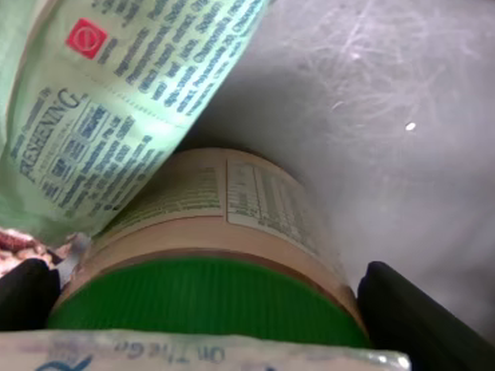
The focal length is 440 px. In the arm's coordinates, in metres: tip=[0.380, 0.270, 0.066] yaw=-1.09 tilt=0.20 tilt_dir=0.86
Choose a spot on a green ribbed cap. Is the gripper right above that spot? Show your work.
Green ribbed cap: pixel (217, 296)
Where the gripper would land: (206, 202)
Gap right in the image ≈ 0.006 m
Gap up in the image ≈ 0.014 m (measured in the arm's xy plane; from this camera angle, the point appears below the landing spot)
Image right, in the arm's axes = (cos(yaw), sin(yaw)) = (cos(-1.09), sin(-1.09)) = (0.462, -0.887)
Image up, in the arm's axes = (-sin(yaw), cos(yaw)) = (0.887, 0.462)
Move = gap right × image right + gap up × image up = 0.006 × (0.462, -0.887) + 0.014 × (0.887, 0.462) = (0.015, 0.001) m
Target = tip + move = (0.380, 0.270) + (0.015, 0.001) = (0.395, 0.271) m
Length of the move = √(0.015² + 0.001²) = 0.015 m
Lined up (within 0.02 m)? 0.015 < 0.02, so yes
